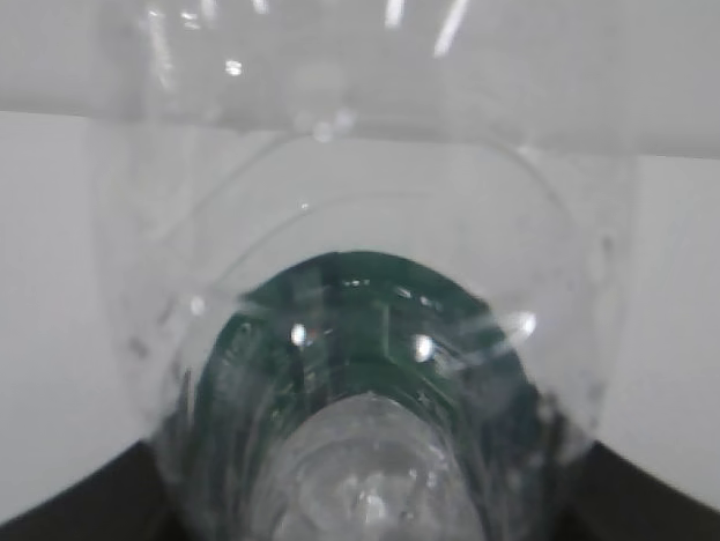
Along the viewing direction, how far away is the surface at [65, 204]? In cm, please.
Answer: 28.0 cm.
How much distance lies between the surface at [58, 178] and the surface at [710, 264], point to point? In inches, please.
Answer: 12.3 in.
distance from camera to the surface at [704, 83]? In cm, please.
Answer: 30.7 cm.
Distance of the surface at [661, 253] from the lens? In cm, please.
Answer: 23.8 cm.
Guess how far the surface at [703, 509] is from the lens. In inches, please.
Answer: 2.6 in.
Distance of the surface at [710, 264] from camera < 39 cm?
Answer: Yes.
